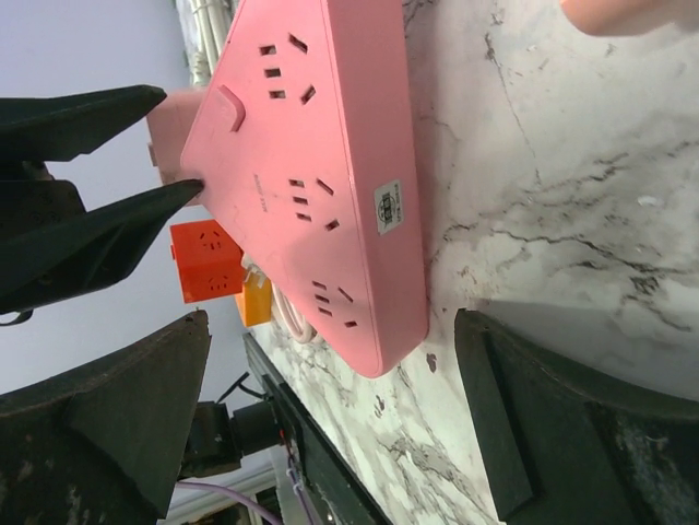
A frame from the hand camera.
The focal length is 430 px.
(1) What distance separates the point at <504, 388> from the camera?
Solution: 107 mm
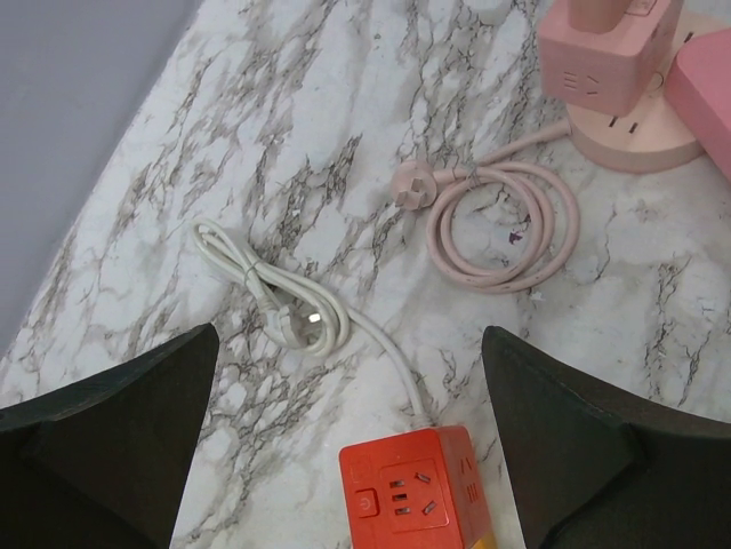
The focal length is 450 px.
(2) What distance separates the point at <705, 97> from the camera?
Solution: 239 mm
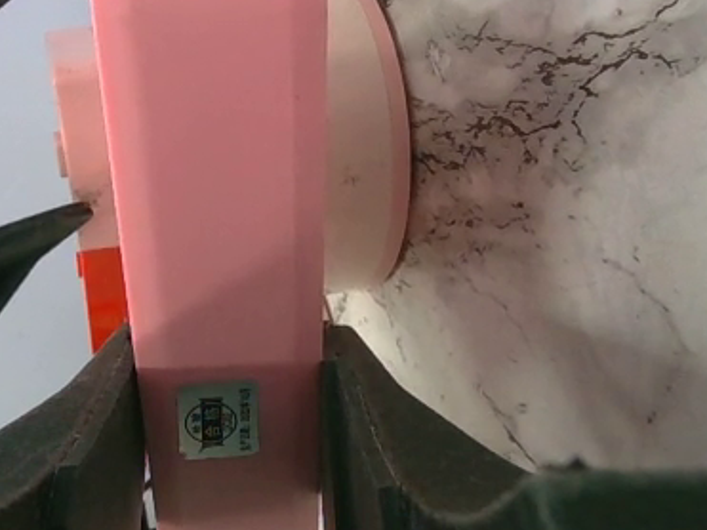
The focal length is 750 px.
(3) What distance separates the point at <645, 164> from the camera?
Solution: 122 mm
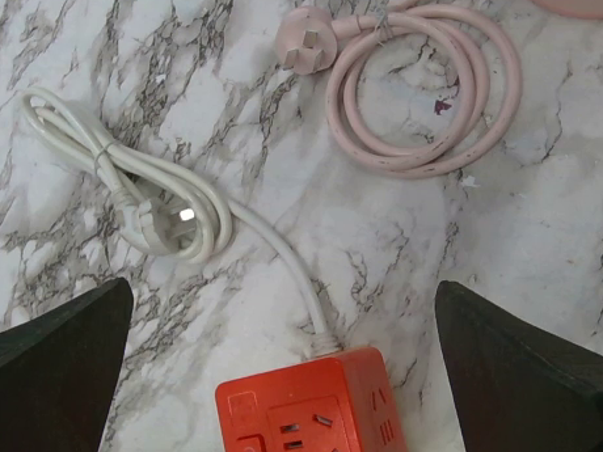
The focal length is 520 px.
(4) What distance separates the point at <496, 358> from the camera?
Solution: 103 mm
